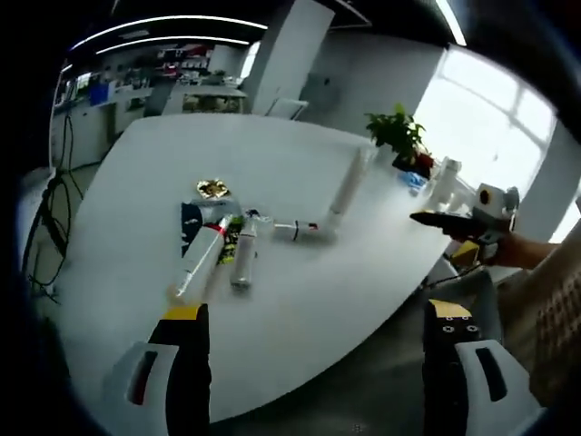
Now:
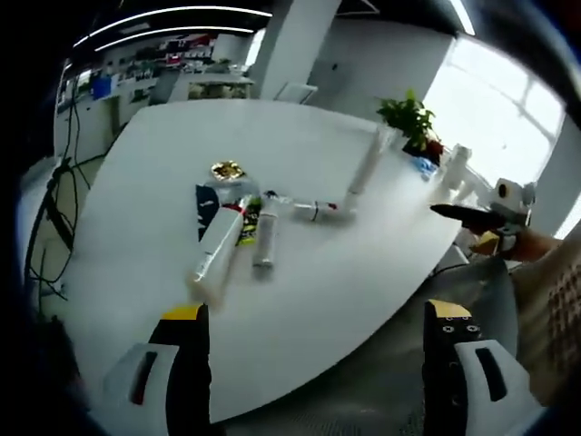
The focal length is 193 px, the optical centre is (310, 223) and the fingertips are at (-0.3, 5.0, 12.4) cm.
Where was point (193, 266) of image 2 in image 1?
[174, 282]
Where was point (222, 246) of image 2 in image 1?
[201, 265]
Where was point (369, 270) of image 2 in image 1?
[350, 289]
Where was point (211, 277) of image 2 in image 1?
[191, 293]
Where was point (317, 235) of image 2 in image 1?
[297, 255]
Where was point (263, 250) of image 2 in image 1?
[241, 269]
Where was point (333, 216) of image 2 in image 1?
[314, 236]
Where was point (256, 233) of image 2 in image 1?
[235, 253]
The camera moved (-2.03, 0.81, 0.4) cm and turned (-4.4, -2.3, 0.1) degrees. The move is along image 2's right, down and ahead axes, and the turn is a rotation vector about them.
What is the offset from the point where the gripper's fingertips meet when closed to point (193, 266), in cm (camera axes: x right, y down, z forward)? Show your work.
Same point in image 1: (174, 282)
Lens distortion: too large to triangulate
Depth ≈ 17.4 cm
Right of the camera ≈ -12.4 cm
Down from the camera ≈ 4.6 cm
Offset = (right, down, depth) − fingertips = (-12.4, 4.6, 17.4) − (-0.3, 5.0, 12.4) = (-12.1, -0.4, 5.0) cm
Between the fingers? no
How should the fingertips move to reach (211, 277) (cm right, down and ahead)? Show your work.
Same point in image 1: (191, 293)
Lens distortion: too large to triangulate
Depth ≈ 17.9 cm
Right of the camera ≈ -10.4 cm
Down from the camera ≈ 5.7 cm
Offset = (right, down, depth) − fingertips = (-10.4, 5.7, 17.9) − (-0.3, 5.0, 12.4) = (-10.1, 0.7, 5.5) cm
Between the fingers? no
